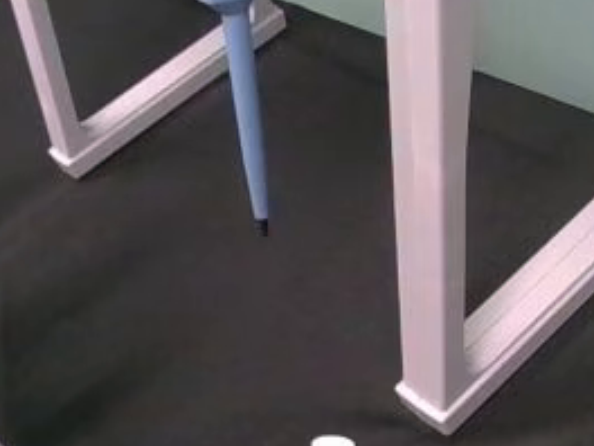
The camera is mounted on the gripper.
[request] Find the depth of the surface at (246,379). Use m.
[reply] 0.369 metres
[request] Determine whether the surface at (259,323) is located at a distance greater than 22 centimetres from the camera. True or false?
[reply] true
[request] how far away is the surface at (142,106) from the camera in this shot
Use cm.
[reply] 51.3 centimetres
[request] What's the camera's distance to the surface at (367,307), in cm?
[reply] 37.6 centimetres
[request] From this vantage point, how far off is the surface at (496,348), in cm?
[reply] 32.5 centimetres
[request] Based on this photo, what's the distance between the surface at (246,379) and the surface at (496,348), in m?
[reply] 0.106 metres
